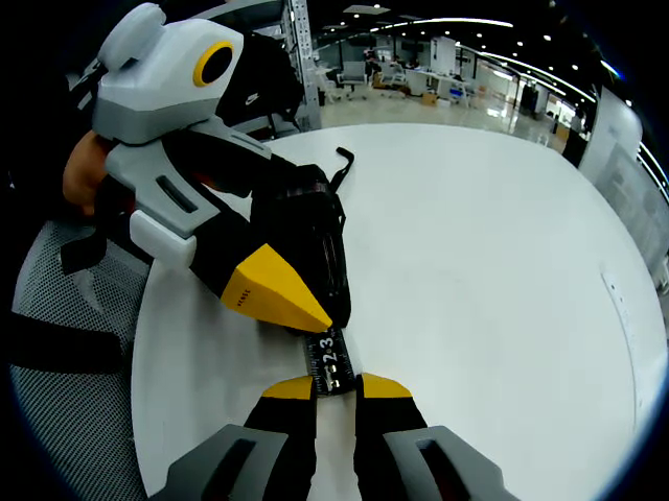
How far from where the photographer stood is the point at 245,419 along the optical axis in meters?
0.113

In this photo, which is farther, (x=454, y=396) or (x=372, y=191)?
(x=372, y=191)

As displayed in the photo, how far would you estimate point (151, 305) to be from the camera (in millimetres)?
172

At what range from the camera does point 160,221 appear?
0.069 metres

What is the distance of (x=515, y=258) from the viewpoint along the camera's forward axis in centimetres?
16.7

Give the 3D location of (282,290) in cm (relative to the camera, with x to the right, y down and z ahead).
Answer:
(-2.4, 1.1, 9.6)

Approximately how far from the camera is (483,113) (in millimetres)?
2882

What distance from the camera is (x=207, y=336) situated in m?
0.151

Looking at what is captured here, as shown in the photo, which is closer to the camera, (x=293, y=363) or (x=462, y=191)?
(x=293, y=363)

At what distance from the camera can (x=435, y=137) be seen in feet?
1.069

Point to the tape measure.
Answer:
(305, 231)

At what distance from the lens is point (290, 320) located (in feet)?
0.342

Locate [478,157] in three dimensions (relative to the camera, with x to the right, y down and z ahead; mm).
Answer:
(238, -185, 283)

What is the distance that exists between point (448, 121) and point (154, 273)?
11.763 ft

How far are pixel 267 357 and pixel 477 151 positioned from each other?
0.430 metres

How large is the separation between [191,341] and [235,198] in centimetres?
19.1

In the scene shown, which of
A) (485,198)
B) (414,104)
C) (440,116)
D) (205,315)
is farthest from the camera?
(414,104)

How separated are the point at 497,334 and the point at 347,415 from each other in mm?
123
